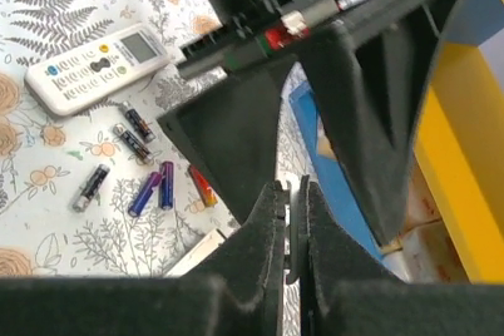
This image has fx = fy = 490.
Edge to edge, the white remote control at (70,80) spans two inches.
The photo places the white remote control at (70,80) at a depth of sixteen inches.
